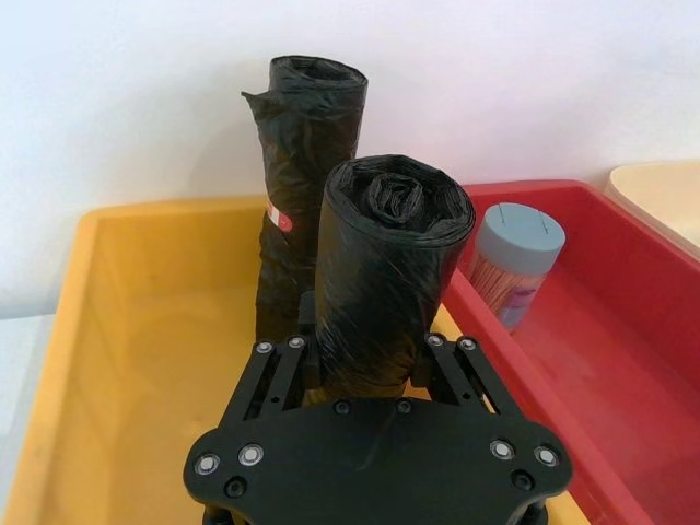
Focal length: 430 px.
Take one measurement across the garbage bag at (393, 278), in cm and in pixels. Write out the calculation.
Actual size ≈ 4.1 cm
Edge pixels: (316, 270), (446, 285)
Apparent size = sqrt((446 - 316)^2 + (285 - 270)^2) = 131 px
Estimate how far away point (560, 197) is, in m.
0.355
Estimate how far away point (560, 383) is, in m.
0.285
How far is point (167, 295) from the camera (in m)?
0.295
